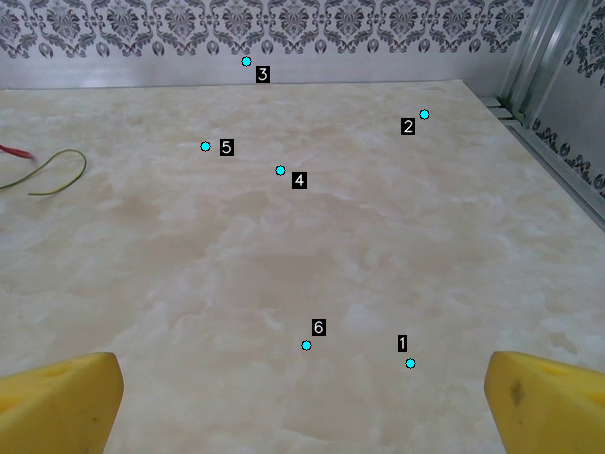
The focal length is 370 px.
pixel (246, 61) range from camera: 421 mm.
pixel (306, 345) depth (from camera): 196 mm.
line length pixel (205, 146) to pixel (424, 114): 226 mm.
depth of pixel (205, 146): 338 mm.
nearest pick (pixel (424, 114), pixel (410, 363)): Pixel (410, 363).
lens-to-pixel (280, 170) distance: 312 mm.
